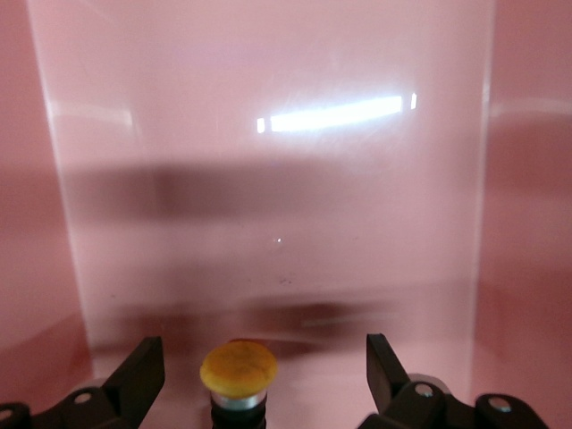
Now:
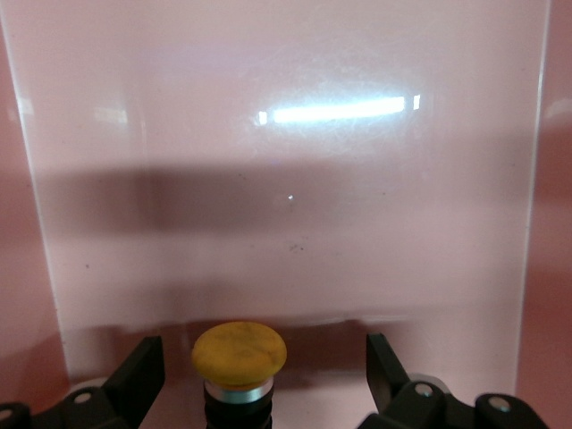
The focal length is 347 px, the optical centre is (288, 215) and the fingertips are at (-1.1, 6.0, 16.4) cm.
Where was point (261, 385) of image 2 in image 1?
[257, 394]
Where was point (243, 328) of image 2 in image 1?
[242, 348]
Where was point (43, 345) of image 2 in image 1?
[67, 322]
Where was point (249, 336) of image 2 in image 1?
[247, 355]
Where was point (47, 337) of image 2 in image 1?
[71, 315]
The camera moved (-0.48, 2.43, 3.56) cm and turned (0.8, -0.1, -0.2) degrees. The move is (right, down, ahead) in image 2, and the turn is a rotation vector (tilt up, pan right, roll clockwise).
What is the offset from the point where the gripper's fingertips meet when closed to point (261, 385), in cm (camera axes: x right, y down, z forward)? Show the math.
Same point in image 1: (257, 394)
Lens distortion: small, but the shift is too small to rely on once the turn is undone
Estimated depth ≈ 13.4 cm
Right of the camera = (x - centre x) * depth / focal length = (261 - 288) * 13.4 / 347 = -1.0 cm
Down from the camera = (y - centre y) * depth / focal length = (385 - 215) * 13.4 / 347 = 6.6 cm
Offset = (right, down, depth) - fingertips = (-1.0, 6.6, 13.4) - (-1.1, 6.0, 16.4) = (0.1, 0.6, -3.0) cm
Would the fingertips close on that exact spot? maybe
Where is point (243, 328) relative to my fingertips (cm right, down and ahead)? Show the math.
Same point in image 1: (242, 348)
Lens distortion: small
Corrected for the turn = (242, 348) rotated by (-0.8, 0.1, 0.2) degrees = (242, 353)
Parallax in y = 353 - 328 = 25 px
Pixels from centre = 353 - 215 = 138 px
Depth = (focal length * move down - pixels from centre * move ahead) / parallax = (347 * 2.43 - 138 * 3.56) / 25 = (843.21 - 491.28) / 25 = 351.93 / 25 = 14.1 cm
Right of the camera = (x - centre x) * depth / focal length = (243 - 288) * 14.1 / 347 = -1.8 cm
Down from the camera = (y - centre y) * depth / focal length = (328 - 215) * 14.1 / 347 = 4.6 cm
Offset = (right, down, depth) - fingertips = (-1.8, 4.6, 14.1) - (-1.1, 6.0, 16.4) = (-0.7, -1.4, -2.3) cm
Would the fingertips close on that exact spot? maybe
